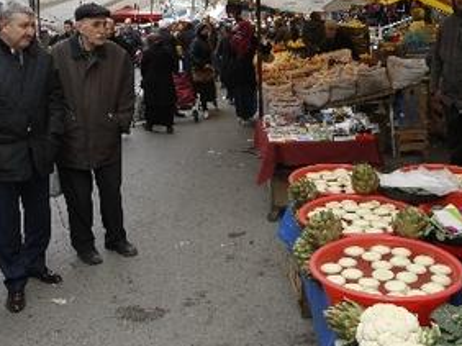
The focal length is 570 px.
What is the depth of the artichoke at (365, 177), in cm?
364.3
